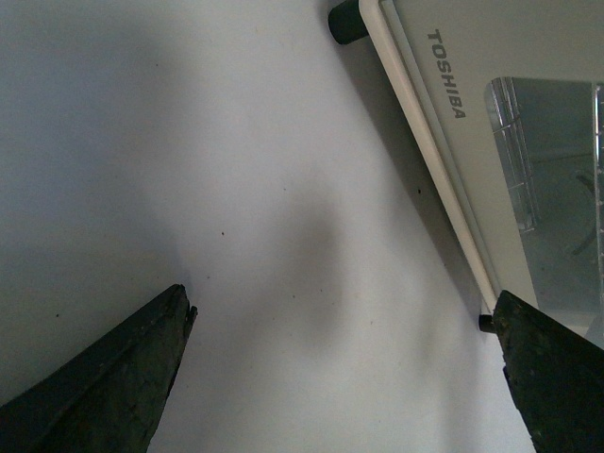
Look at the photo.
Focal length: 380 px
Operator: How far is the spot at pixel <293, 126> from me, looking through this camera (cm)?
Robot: Around 15.2 centimetres
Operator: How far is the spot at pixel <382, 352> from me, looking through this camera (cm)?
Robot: Around 20.4 centimetres
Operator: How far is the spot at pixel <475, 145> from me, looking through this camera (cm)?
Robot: Around 17.8 centimetres
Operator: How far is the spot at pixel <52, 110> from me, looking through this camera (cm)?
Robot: Around 8.1 centimetres
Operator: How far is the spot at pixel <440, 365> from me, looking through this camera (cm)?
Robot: Around 27.7 centimetres
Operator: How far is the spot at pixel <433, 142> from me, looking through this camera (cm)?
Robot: Around 18.4 centimetres
